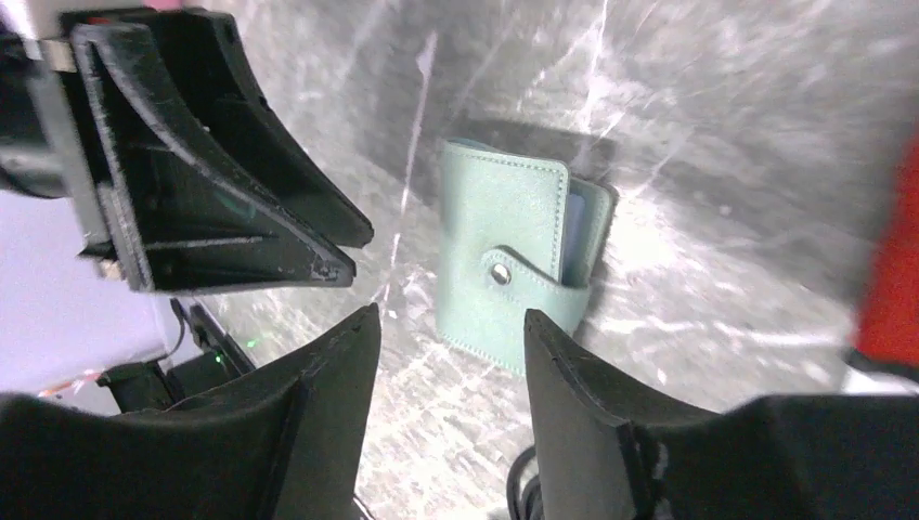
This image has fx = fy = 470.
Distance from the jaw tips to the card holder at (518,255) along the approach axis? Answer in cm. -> Approx. 4.9 cm.
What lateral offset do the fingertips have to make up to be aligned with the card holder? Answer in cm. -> Maybe 2.7 cm to the right.
